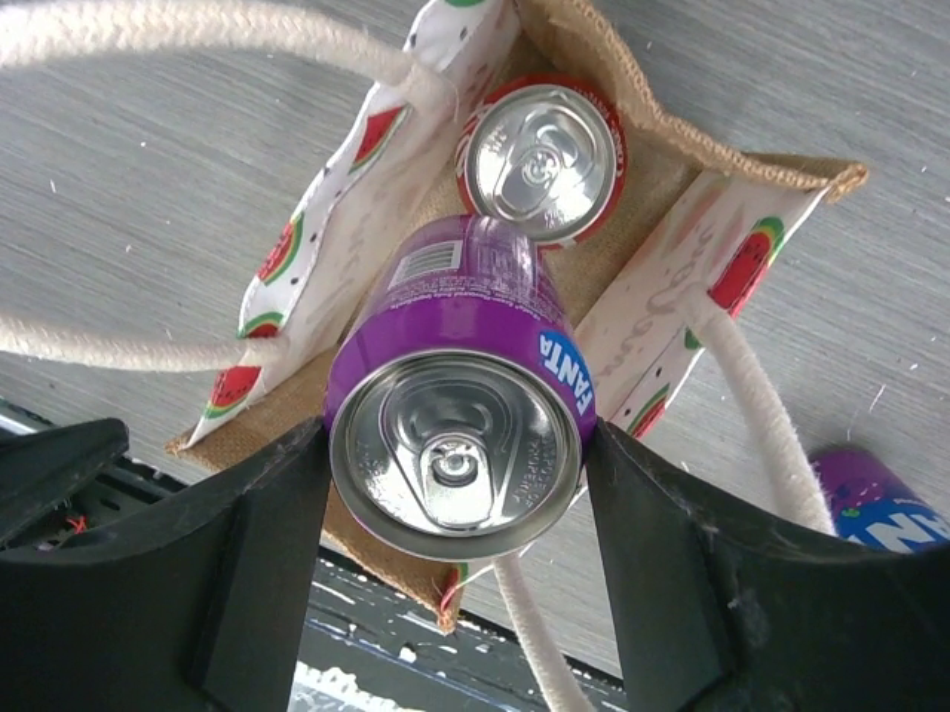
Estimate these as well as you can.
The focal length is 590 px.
1. Estimate the purple grape soda can at x=460, y=414's real width, not how big it looks in the image.
0.058 m.
2. How long is the purple grape soda can at x=460, y=414, as best you can tell?
0.092 m.
3. Which lies at the greater depth: the purple grape soda can at x=460, y=414 or the bag?
The bag.
